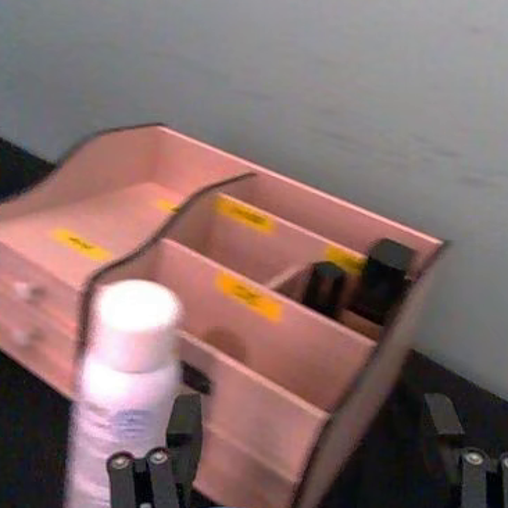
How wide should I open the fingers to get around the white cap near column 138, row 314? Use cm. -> 3.4 cm
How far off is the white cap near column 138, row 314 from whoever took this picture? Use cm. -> 22.2 cm
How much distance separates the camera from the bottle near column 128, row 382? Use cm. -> 22.7 cm
